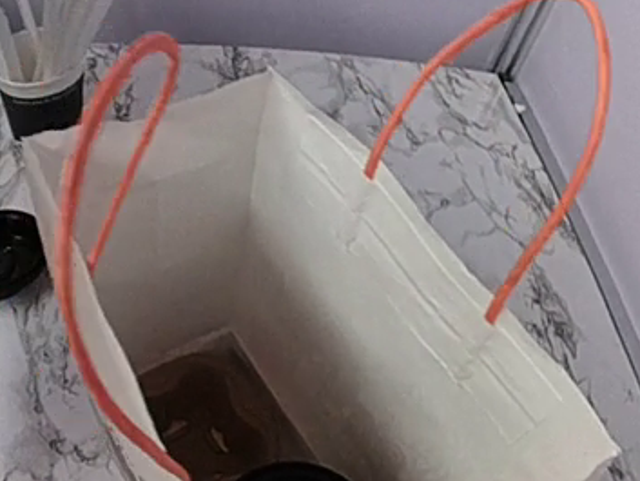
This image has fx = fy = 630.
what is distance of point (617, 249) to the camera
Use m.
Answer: 0.626 m
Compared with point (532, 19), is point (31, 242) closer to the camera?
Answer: Yes
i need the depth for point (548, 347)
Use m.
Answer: 0.541 m
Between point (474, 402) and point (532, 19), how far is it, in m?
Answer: 0.707 m
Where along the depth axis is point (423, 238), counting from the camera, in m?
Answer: 0.227 m
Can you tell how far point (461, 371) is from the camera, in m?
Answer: 0.231 m
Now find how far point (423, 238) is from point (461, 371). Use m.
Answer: 0.053 m
